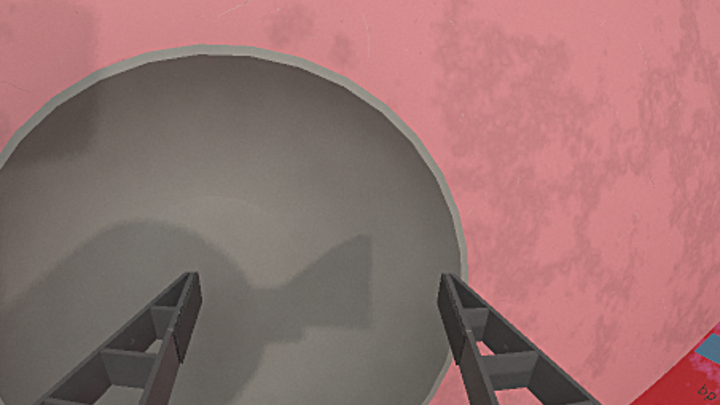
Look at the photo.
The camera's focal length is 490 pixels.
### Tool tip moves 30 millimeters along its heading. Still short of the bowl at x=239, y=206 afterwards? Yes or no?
Yes

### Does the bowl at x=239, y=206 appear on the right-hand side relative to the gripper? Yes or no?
No

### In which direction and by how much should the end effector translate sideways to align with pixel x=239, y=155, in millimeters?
Roughly 30 millimeters left for pixel x=239, y=155.

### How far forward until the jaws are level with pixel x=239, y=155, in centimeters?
Pixel x=239, y=155: 4.9 centimeters.

